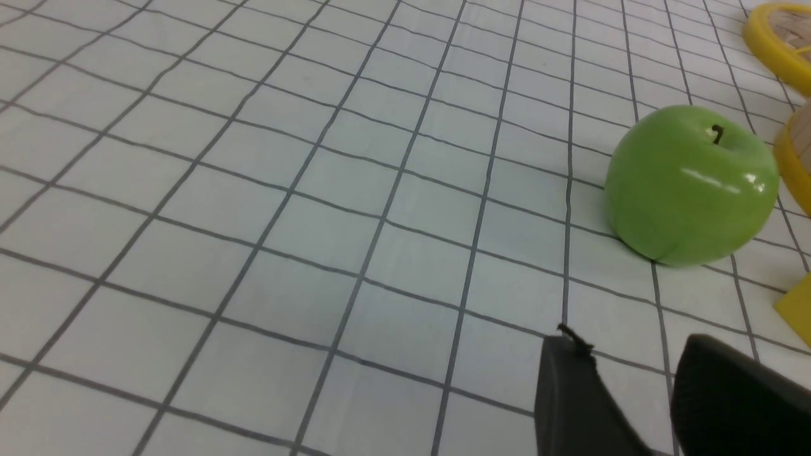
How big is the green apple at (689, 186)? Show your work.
True span ~ 7.8 cm
Edges: (649, 258), (728, 119)
Span in the image = sqrt((728 - 649)**2 + (258 - 119)**2) = 160 px
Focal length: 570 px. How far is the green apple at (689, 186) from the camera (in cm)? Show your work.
Distance from the camera = focal length * true span / span in the image = 570 * 7.8 / 160 = 27.8 cm
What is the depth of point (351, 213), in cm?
28.5
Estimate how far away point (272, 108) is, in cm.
32.8
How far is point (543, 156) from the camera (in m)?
0.353
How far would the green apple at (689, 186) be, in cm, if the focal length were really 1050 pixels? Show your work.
Distance from the camera = focal length * true span / span in the image = 1050 * 7.8 / 160 = 51.2 cm
